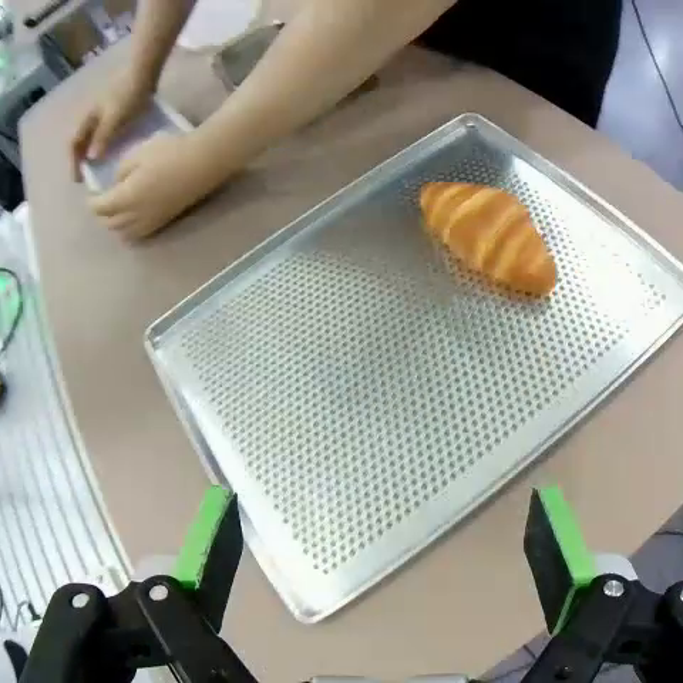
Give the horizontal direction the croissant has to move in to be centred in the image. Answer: left
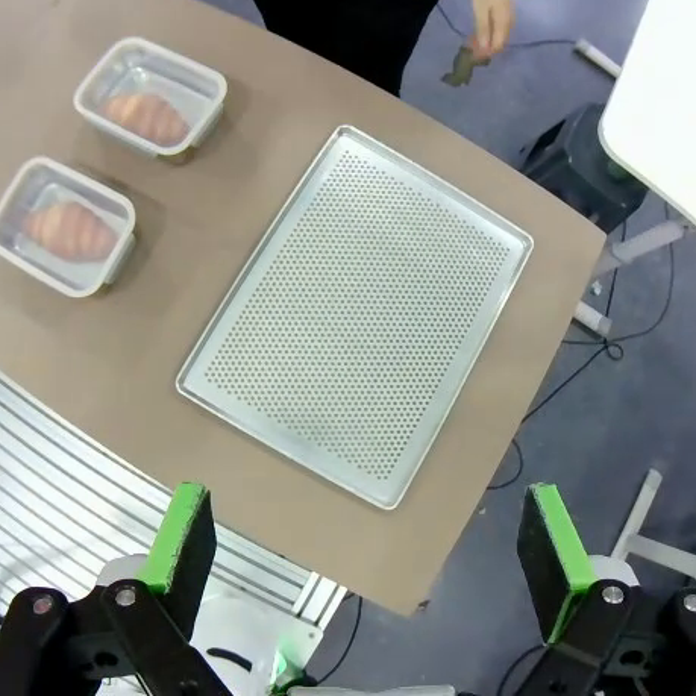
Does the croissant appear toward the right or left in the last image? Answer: left
